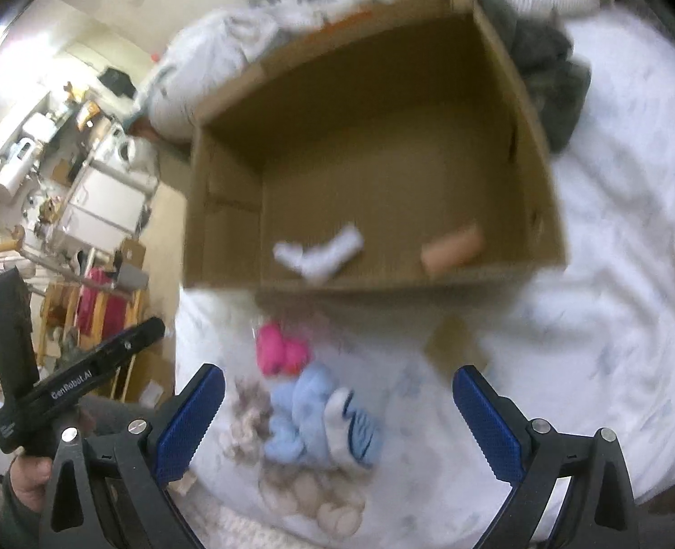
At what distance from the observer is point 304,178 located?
0.29 m

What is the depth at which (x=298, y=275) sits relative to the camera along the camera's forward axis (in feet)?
0.92

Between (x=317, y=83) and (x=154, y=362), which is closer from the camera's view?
(x=317, y=83)

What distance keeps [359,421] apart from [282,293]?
15.4 centimetres

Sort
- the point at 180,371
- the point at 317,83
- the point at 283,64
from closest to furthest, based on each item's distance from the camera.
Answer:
the point at 283,64, the point at 317,83, the point at 180,371

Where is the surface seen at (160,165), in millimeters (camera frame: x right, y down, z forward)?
(-582, -367, 733)

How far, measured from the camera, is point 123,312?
50.73 inches

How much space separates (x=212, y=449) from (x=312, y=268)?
246mm

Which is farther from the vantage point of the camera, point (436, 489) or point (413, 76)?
point (413, 76)

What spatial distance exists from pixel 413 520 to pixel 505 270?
0.19 m

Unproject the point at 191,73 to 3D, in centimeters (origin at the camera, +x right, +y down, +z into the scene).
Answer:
(-30.7, -42.9, 41.3)

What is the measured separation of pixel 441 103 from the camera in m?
0.22

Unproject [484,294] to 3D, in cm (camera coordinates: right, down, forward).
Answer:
(10.8, 1.4, 18.3)

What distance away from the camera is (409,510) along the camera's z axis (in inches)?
5.85

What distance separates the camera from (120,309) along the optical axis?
4.164ft

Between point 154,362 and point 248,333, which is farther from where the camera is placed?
point 154,362

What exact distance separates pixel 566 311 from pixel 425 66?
22.0 centimetres

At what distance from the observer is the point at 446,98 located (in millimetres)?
214

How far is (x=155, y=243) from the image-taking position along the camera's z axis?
1.77m

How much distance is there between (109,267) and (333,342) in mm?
2071

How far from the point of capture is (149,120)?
0.43m

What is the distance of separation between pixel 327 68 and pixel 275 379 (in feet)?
0.94

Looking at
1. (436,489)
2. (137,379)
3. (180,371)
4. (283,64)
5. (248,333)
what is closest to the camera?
(436,489)
